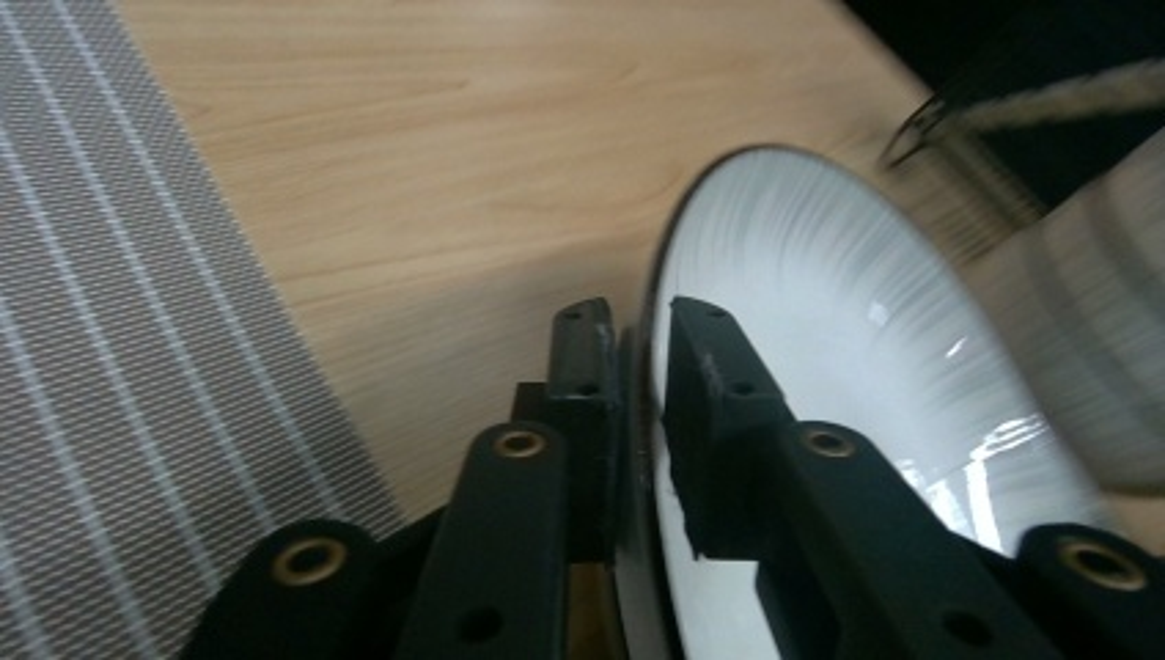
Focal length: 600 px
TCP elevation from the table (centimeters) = 5.7
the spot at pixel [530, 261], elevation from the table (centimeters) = 0.0
